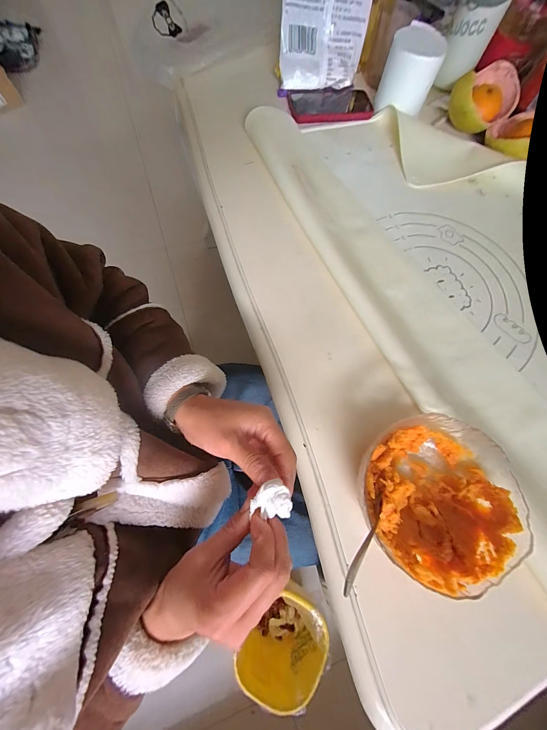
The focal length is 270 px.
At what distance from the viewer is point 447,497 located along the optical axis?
1.006 feet

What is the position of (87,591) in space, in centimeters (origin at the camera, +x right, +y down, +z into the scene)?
(-13.0, 15.8, 19.0)

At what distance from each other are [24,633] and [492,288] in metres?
0.61

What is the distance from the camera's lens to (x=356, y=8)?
1.605 ft

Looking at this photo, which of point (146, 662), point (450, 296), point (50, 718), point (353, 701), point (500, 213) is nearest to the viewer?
point (50, 718)

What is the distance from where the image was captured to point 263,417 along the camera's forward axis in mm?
253

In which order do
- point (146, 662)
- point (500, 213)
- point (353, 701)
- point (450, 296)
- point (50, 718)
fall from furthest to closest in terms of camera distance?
point (353, 701) → point (500, 213) → point (450, 296) → point (146, 662) → point (50, 718)

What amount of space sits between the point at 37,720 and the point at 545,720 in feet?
4.59

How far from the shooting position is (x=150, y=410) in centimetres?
26.9

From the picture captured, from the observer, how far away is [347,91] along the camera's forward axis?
0.56 meters

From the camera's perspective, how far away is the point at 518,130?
46.9cm

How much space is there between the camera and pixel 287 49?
0.50m

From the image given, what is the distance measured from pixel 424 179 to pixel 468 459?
0.48 metres

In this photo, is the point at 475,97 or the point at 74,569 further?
the point at 475,97

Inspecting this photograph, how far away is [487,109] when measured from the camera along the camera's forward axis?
0.50 metres

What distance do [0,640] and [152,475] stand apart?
0.12m

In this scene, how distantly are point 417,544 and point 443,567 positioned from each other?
26mm

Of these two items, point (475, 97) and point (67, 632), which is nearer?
point (67, 632)

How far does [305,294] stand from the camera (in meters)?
0.40

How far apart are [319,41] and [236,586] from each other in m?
0.82

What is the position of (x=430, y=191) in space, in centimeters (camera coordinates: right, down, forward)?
(27.7, -30.6, 48.0)

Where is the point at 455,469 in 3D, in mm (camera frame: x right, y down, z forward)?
(210, 121, 315)

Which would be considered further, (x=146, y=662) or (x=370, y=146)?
(x=370, y=146)
